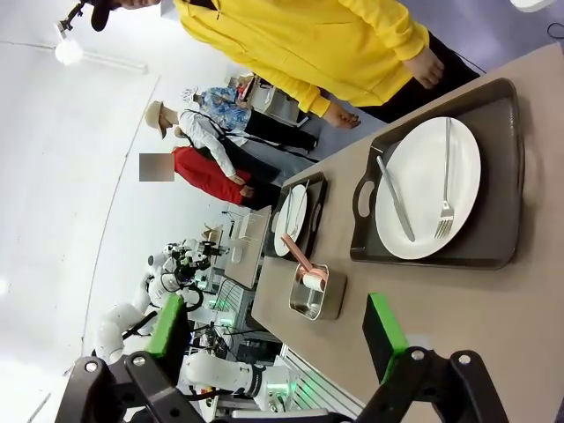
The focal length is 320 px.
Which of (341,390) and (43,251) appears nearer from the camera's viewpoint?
(341,390)

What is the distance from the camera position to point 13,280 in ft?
10.840

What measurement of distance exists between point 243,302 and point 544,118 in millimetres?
2058

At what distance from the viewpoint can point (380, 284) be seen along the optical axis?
23.24 inches

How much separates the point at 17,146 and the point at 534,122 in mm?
5218

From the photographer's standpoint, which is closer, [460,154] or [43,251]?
[460,154]

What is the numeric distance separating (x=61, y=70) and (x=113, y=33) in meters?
1.063

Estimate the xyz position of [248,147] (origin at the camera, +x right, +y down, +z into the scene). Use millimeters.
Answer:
(-239, -475, 2156)

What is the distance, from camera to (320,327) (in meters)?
0.746

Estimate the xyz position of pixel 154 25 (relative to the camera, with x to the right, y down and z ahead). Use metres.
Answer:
(-1.678, -2.479, 3.409)

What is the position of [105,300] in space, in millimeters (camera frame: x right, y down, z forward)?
(-2538, 1182, 3965)

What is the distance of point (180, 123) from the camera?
2.004 m

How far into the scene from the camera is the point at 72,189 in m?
3.781

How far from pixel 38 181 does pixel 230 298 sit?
3398 mm

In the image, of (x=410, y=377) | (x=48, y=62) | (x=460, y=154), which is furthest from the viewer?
(x=48, y=62)

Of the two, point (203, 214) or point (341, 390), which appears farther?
point (203, 214)

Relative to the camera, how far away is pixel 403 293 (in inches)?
20.52

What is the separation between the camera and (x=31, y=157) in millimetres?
3469

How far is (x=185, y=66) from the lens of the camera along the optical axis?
13.663 feet

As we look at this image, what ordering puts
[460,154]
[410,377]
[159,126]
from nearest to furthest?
1. [410,377]
2. [460,154]
3. [159,126]

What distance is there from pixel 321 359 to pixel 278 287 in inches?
16.12

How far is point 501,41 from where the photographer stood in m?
1.248

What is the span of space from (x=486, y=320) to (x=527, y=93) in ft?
1.100
